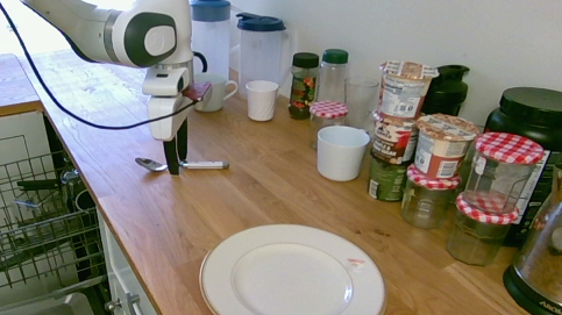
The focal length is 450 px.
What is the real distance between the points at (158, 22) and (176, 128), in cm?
19.4
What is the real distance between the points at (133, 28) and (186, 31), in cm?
12.3
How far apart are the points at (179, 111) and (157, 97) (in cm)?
7.6
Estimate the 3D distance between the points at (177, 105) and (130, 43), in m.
0.170
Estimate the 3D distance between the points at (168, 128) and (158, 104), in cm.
4.5
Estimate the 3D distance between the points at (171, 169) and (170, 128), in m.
0.122
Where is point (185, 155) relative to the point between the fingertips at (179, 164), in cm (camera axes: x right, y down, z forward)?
1.0, -2.3, 2.8
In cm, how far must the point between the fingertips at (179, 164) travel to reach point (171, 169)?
4.7
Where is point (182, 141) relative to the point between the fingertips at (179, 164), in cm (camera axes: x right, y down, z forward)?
0.4, -5.1, 1.3
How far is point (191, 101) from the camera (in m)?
0.936
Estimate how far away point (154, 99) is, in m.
0.792
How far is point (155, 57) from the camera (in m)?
0.729
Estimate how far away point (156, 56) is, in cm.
73.0
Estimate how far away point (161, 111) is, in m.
0.789
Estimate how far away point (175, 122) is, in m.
0.829
